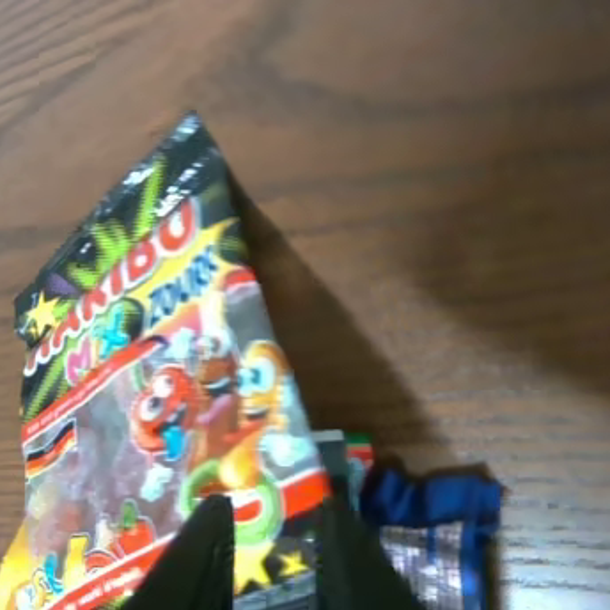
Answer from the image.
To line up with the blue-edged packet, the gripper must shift right.
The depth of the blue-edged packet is 0.154 meters.
